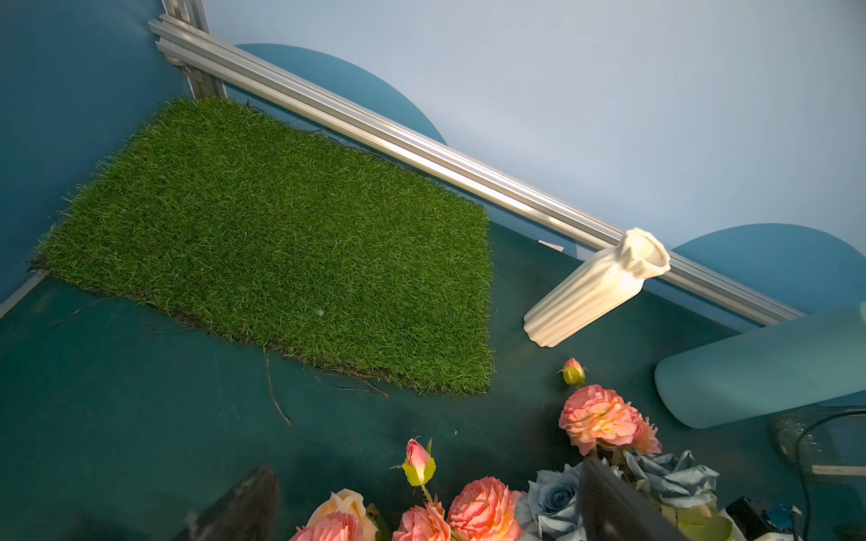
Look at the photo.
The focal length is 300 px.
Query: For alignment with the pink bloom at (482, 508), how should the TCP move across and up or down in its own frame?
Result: right 1.8 inches, down 7.0 inches
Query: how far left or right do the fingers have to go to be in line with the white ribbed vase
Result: right 7.0 inches
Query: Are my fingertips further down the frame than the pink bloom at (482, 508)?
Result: no
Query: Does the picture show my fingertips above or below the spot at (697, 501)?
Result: above
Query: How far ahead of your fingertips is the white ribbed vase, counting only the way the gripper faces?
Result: 8.3 inches
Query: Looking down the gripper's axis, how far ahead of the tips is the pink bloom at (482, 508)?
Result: 3.5 inches
